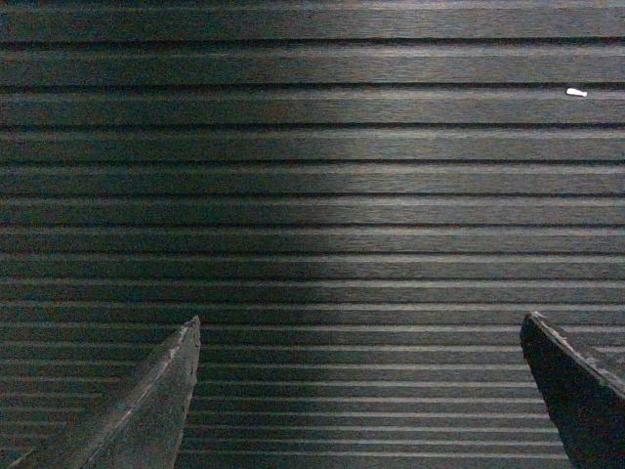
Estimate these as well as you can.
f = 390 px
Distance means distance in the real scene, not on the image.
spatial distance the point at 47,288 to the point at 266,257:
18 cm
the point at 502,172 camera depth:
25 cm
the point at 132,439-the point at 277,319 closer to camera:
The point at 132,439
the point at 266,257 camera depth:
29 cm
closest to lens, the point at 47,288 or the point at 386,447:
The point at 47,288
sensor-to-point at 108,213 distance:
27 cm
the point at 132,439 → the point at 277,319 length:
25 cm
